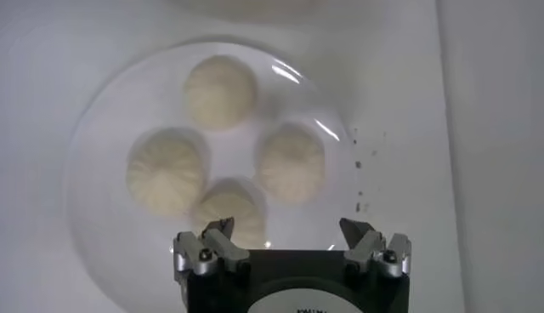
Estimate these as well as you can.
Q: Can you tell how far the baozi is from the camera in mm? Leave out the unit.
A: 342
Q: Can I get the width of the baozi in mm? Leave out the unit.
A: 84
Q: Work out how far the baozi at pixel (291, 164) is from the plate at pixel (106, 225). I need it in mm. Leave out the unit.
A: 212
